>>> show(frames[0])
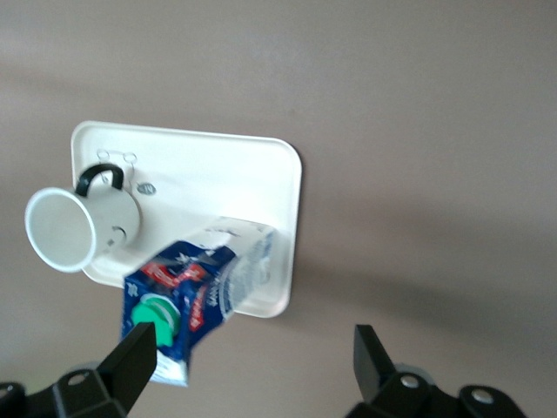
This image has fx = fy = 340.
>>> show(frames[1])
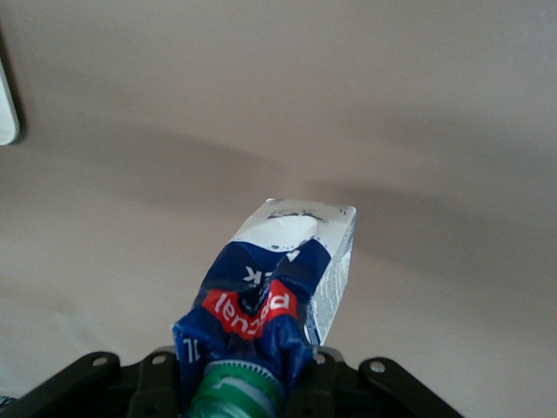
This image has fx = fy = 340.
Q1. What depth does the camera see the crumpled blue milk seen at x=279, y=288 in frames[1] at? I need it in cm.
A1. It's roughly 14.8 centimeters from the lens.

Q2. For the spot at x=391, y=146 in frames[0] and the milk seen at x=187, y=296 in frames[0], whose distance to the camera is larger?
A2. It's the spot at x=391, y=146 in frames[0].

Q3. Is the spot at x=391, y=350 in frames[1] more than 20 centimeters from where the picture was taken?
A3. yes

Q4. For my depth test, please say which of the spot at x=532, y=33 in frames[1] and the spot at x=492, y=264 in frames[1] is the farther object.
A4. I'd go with the spot at x=492, y=264 in frames[1].

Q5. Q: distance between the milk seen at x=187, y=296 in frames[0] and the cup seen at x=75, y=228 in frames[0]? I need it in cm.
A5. It comes to 27.5 centimeters.

